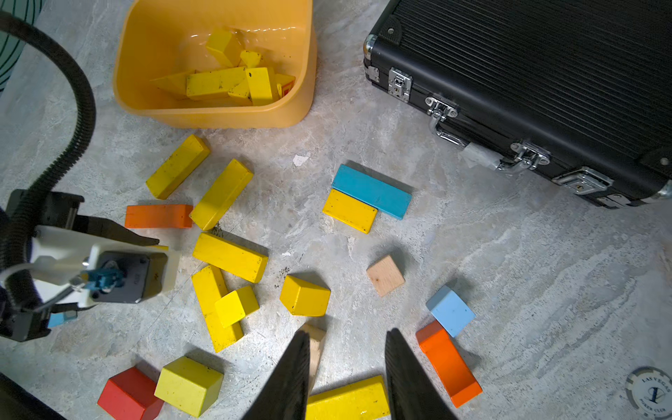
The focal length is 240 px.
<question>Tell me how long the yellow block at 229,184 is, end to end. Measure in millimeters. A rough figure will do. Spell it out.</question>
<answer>ninety-two millimetres</answer>
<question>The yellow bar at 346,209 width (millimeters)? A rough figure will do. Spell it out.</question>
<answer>twenty-nine millimetres</answer>
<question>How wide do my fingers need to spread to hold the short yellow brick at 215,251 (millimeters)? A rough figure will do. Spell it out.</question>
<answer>thirty-two millimetres</answer>
